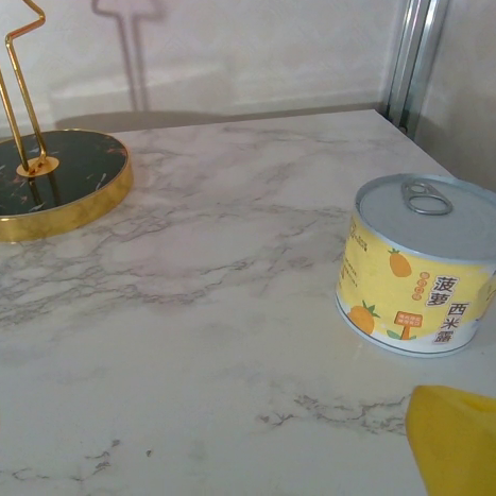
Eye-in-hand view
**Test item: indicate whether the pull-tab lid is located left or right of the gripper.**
Relative to my fingers, the pull-tab lid is on my right.

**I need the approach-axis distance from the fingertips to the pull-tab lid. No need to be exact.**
Measured along the approach axis, the fingertips are short of the pull-tab lid by 112 mm.

